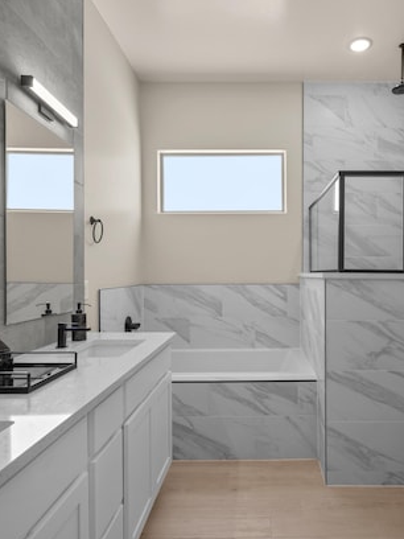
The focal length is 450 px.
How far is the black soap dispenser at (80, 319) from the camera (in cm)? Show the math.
Opposite edges: (78, 302), (80, 341)
Real size: about 21.6 cm
Size in the image = sqrt((80 - 78)^2 + (341 - 302)^2) = 39 px
Depth = focal length * real size / size in the image = 450 * 21.6 / 39 = 249.2 cm
